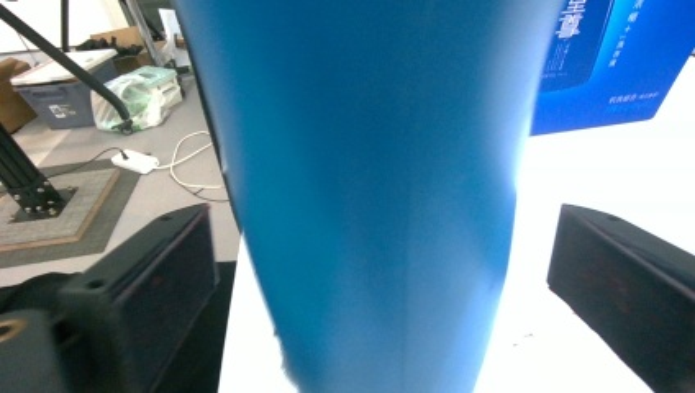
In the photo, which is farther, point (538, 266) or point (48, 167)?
point (48, 167)

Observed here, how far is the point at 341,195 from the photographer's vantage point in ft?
0.22

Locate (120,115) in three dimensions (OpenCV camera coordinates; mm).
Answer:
(-1217, -443, 1904)

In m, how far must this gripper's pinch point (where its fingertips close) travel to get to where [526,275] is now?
0.12

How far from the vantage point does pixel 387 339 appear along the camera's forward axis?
0.286 feet

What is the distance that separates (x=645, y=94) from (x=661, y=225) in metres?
0.12

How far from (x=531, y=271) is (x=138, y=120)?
2.29 m

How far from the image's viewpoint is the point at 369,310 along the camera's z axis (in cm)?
8.3

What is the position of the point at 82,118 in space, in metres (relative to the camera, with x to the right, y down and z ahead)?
(-1.509, -0.452, 2.021)

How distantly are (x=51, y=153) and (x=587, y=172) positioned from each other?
8.300 ft

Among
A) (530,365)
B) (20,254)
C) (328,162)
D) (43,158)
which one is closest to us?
(328,162)

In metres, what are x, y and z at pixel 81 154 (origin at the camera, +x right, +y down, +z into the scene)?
(-1.432, -0.232, 1.906)

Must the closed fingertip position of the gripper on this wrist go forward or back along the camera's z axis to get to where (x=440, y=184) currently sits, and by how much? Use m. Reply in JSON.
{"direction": "back", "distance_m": 0.044}

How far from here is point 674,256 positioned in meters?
0.06

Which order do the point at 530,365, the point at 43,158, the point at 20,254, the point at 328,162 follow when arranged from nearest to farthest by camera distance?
the point at 328,162 < the point at 530,365 < the point at 20,254 < the point at 43,158

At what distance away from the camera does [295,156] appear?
0.218ft

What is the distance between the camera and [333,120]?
61mm

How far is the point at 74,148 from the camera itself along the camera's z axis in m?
1.98

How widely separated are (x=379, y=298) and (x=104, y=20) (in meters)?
3.14

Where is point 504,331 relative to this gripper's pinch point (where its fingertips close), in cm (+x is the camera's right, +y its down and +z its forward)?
(6.4, 5.4, 5.2)

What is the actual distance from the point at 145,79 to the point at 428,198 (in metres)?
2.44

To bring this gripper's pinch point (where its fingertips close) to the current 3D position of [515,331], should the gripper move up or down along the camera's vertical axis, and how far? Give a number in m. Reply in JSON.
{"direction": "down", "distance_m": 0.054}

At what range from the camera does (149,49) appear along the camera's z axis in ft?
8.00

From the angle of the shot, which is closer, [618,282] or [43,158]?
[618,282]

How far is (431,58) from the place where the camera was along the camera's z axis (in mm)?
57
